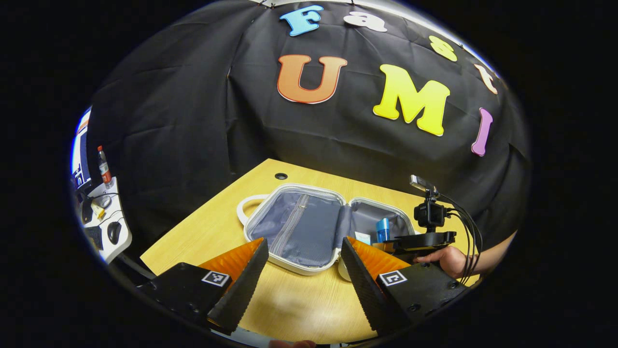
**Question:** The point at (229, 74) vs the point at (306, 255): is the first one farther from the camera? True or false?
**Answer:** True

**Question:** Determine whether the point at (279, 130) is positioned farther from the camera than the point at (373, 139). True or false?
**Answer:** True

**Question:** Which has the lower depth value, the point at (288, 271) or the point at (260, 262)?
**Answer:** The point at (260, 262)

